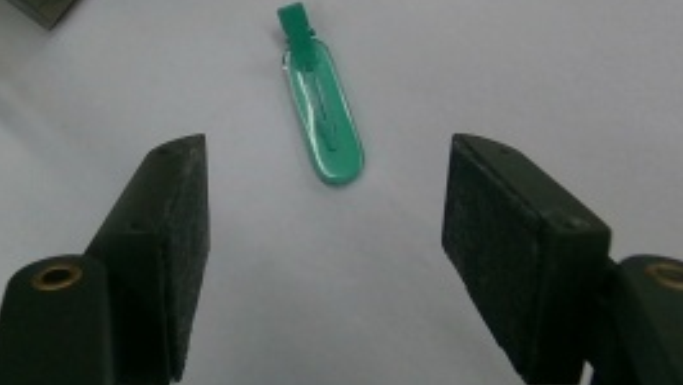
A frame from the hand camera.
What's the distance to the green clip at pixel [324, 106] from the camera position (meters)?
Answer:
0.161 metres
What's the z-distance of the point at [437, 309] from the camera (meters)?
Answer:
0.155 metres
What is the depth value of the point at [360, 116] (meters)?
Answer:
0.163 metres
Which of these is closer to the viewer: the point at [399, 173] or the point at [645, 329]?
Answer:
The point at [645, 329]
